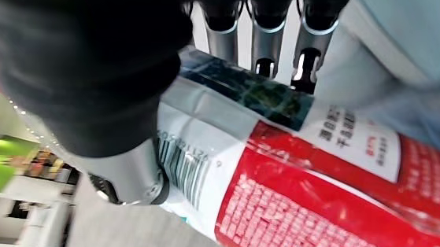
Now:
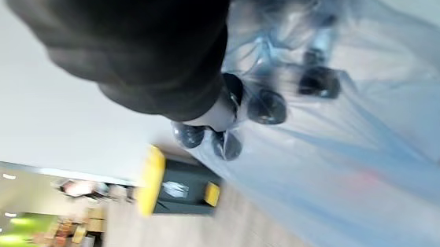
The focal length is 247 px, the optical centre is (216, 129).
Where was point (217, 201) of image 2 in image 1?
hidden
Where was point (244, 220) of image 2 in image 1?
hidden
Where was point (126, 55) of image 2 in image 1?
on the gripper
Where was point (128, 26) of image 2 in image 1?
on the gripper
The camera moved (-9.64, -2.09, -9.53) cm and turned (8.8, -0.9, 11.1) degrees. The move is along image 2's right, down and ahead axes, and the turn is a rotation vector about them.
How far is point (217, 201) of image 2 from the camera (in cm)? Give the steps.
Same point in image 1: hidden, so can't triangulate
Depth ≈ 116.1 cm
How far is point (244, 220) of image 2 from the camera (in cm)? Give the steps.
Same point in image 1: hidden, so can't triangulate
Depth ≈ 99.0 cm
